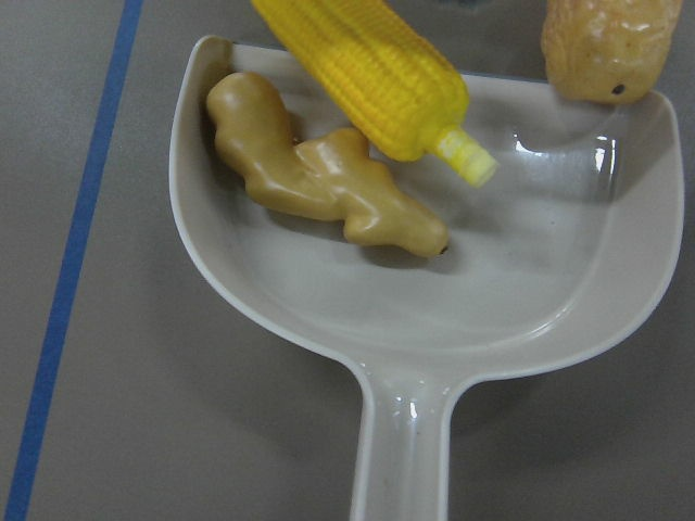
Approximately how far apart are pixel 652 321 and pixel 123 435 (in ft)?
0.851

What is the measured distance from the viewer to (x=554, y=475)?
232 mm

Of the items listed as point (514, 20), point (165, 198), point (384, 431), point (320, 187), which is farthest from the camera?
point (514, 20)

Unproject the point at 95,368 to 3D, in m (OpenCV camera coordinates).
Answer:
(-0.121, 0.050, 0.241)

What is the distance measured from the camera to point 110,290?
0.249 m

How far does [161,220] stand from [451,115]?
5.93 inches

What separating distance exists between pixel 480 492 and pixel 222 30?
0.273 m

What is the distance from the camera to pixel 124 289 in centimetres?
24.9

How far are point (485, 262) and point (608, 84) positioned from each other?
9.9cm

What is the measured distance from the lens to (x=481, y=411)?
238 millimetres

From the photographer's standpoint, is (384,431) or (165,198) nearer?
(384,431)

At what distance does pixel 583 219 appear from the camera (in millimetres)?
257

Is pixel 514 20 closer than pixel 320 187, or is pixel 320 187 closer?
pixel 320 187

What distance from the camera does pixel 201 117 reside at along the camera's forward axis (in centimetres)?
25.1

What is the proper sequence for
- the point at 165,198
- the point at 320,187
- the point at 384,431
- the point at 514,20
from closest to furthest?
the point at 384,431, the point at 320,187, the point at 165,198, the point at 514,20

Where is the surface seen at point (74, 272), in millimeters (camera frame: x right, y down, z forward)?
(-136, 5, 250)

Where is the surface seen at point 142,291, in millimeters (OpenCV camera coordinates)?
(-101, 14, 249)

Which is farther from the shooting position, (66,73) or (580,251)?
(66,73)

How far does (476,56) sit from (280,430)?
22.1cm

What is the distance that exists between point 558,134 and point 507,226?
5.9 cm

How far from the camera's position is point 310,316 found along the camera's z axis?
0.245 meters

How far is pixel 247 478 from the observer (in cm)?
23.1

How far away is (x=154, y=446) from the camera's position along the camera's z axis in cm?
23.4
